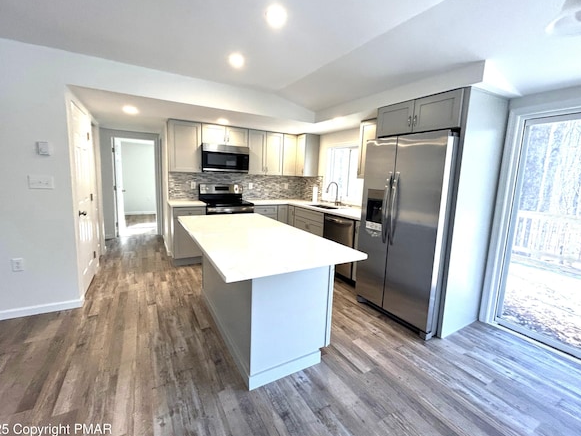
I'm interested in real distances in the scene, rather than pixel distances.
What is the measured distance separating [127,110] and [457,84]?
3678 millimetres

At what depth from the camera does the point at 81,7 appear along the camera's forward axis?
1793 mm

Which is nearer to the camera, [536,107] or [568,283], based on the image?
[536,107]

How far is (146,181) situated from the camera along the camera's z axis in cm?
825

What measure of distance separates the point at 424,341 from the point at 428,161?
1577 millimetres

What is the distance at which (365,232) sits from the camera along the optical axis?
2.95 m

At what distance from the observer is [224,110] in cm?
323

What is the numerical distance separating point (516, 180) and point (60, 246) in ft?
14.4

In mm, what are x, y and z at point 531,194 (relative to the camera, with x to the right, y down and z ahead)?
(2299, -228, 2566)

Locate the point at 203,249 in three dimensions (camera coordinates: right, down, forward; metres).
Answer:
(-0.57, 0.20, 1.75)

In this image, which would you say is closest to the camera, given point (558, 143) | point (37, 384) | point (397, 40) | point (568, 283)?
point (37, 384)

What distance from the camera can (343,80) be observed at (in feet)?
9.31

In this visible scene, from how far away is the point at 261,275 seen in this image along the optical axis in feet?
4.49

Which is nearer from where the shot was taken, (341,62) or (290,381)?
(290,381)

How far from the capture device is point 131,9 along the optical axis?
1.81m

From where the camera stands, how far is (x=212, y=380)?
1.82 meters

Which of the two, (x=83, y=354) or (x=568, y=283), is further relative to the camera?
(x=568, y=283)

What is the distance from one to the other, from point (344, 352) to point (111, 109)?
12.6 ft

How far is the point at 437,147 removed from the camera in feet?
7.26

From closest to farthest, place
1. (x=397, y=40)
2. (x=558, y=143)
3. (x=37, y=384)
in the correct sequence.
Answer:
(x=37, y=384), (x=397, y=40), (x=558, y=143)

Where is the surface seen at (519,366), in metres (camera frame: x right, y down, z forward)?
(1.79, 1.16, 2.13)

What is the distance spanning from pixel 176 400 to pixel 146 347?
0.65 m

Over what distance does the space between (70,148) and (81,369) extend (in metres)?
1.92
